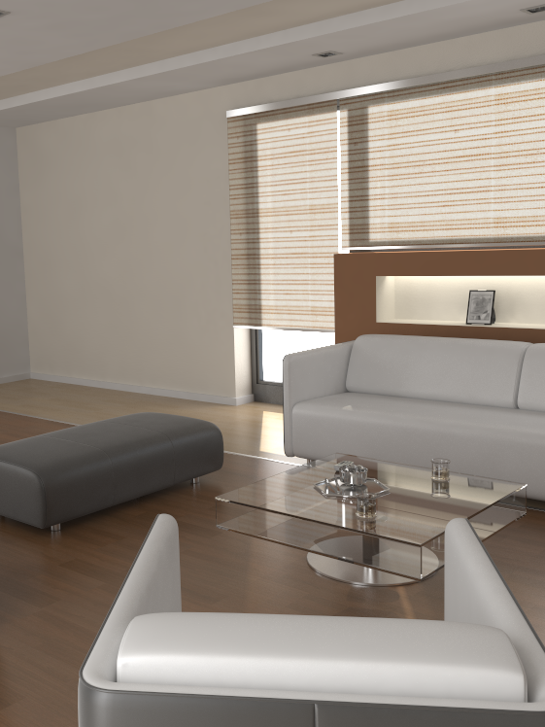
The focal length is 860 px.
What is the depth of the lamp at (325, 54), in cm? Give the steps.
Opposite edges: (314, 56), (339, 51)
Actual size ≈ 16.2 cm
Apparent size = √((339 - 314)² + (56 - 51)²) = 25 px
Depth = focal length · actual size / apparent size = 860 · 16.2 / 25 = 557.3 cm
